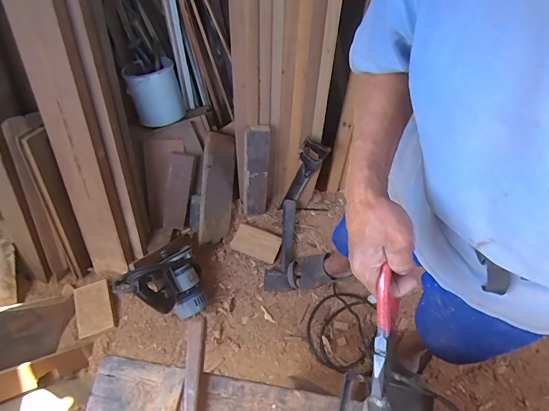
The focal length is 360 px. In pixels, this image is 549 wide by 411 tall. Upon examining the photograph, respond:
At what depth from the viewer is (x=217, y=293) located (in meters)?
1.21

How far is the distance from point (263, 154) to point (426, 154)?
842 millimetres

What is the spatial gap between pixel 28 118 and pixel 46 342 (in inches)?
24.34

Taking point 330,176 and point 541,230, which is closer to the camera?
point 541,230

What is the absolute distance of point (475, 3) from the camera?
24.2 cm

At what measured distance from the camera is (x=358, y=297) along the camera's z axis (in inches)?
49.29

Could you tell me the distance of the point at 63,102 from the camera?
2.756 feet

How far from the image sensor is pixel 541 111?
0.24m

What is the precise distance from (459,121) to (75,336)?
3.801 ft

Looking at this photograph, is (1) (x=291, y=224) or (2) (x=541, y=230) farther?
(1) (x=291, y=224)

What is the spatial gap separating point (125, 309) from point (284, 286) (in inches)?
20.52

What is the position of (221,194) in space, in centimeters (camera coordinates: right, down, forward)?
(-19.0, -4.0, 130.6)

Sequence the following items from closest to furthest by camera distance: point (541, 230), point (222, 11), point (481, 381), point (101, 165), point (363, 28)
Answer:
point (541, 230), point (363, 28), point (101, 165), point (481, 381), point (222, 11)

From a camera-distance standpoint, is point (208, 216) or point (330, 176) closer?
point (208, 216)

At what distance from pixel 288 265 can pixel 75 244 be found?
2.282 ft

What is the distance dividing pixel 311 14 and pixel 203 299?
884 mm

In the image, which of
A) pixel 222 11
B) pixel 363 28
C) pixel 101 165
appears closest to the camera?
pixel 363 28

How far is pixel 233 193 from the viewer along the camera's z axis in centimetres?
134.3

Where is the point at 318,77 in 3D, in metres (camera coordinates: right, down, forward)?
(0.133, -0.391, 1.105)

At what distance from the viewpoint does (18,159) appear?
91.6 cm

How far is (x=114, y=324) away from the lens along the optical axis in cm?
111.1

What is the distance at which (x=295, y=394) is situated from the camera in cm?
58.6

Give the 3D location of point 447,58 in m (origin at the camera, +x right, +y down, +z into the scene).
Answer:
(0.138, -0.117, 0.287)
